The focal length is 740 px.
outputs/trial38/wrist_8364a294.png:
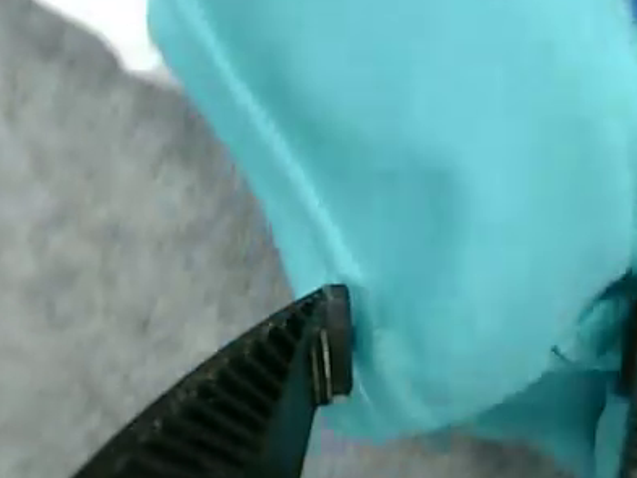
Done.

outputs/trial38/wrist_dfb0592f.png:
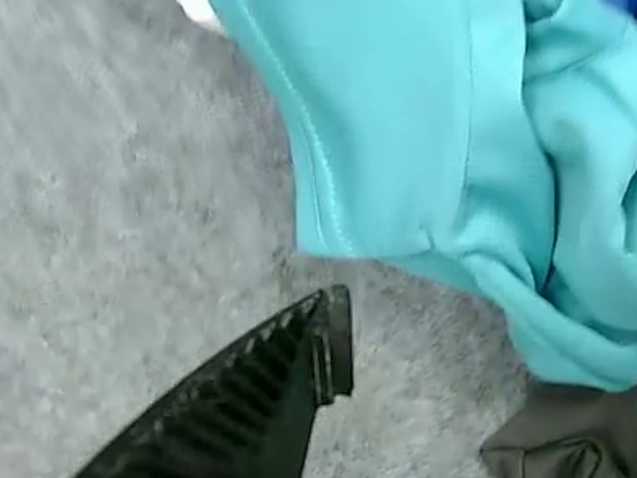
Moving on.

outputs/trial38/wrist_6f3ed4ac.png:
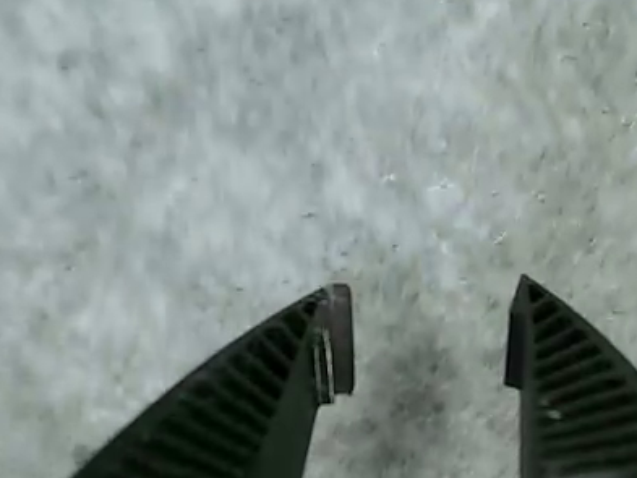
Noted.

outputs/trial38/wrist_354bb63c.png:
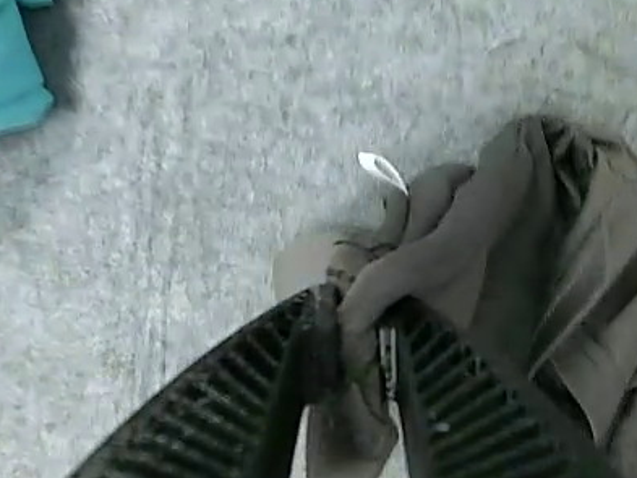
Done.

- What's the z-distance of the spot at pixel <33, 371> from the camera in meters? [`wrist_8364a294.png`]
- Depth: 0.190 metres.
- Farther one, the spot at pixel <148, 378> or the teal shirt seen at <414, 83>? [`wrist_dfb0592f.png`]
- Looks like the spot at pixel <148, 378>.
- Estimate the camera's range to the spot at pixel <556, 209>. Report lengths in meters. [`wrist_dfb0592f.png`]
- About 0.201 metres.
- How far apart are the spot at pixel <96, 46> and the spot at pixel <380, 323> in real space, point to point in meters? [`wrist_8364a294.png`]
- My estimate is 0.093 metres.
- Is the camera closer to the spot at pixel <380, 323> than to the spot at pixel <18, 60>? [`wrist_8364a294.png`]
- yes
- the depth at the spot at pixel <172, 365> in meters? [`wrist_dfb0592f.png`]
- Depth: 0.260 metres.
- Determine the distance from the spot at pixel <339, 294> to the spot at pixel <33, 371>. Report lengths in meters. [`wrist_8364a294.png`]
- About 0.098 metres apart.
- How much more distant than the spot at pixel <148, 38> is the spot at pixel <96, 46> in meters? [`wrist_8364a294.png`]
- The spot at pixel <96, 46> is farther by 0.023 metres.
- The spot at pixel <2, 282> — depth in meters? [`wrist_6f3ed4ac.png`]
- 0.130 metres, roughly.
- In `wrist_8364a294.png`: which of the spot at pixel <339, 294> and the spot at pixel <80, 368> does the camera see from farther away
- The spot at pixel <80, 368> is more distant.
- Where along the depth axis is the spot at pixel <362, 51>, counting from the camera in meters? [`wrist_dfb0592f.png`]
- 0.181 metres, roughly.
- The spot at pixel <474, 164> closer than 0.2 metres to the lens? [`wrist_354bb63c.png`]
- no
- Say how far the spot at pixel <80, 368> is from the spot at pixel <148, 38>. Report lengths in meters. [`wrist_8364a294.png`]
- That's roughly 0.086 metres.
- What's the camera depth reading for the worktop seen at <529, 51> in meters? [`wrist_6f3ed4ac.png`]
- Its depth is about 0.140 metres.
